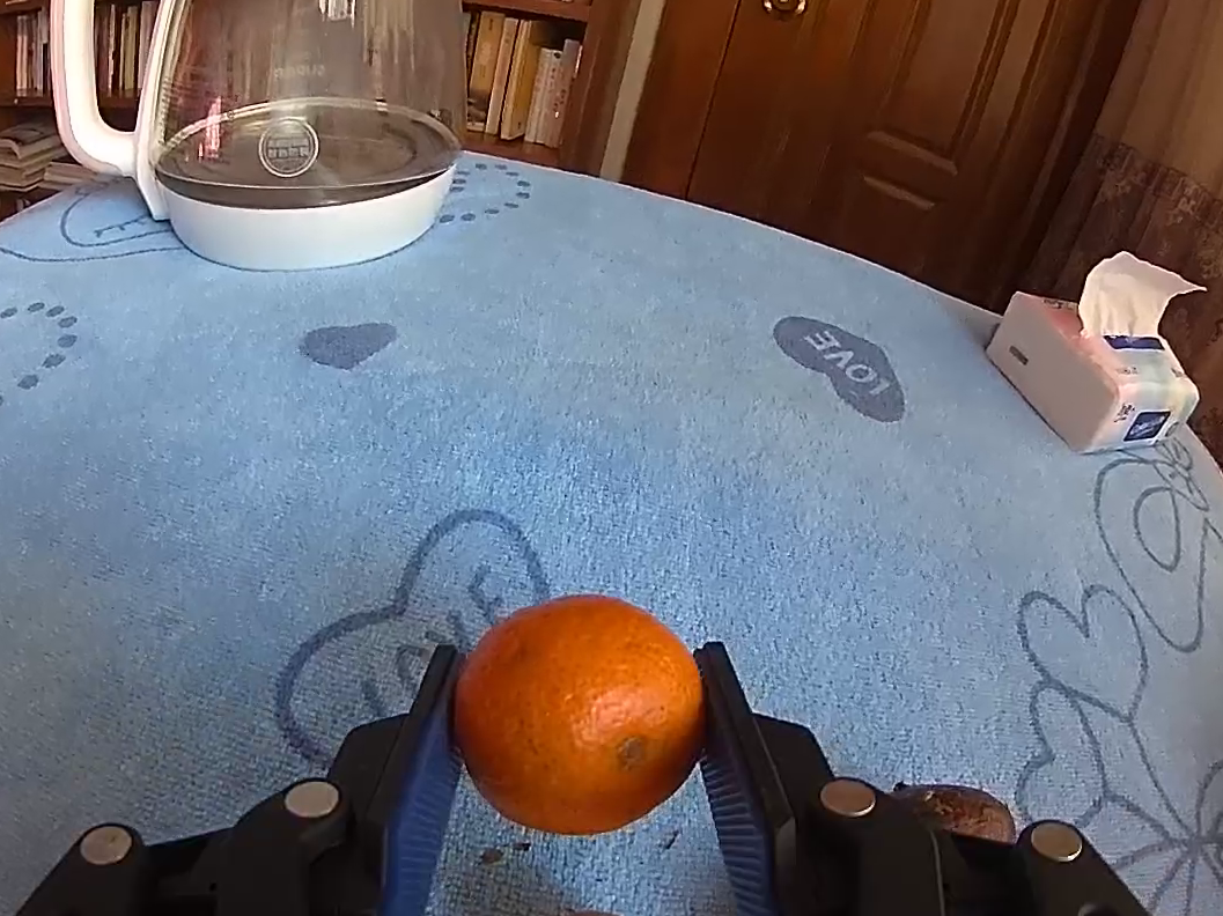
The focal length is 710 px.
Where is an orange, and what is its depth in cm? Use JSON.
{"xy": [576, 707], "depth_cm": 9.3}
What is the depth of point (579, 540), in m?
0.197
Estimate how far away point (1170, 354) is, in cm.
32.1
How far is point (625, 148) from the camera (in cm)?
125.2
